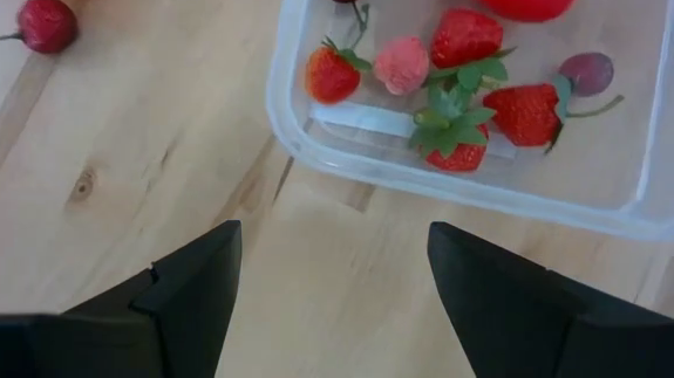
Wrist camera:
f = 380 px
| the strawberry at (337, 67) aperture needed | 3 cm |
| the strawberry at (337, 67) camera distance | 17 cm |
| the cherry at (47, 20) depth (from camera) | 16 cm |
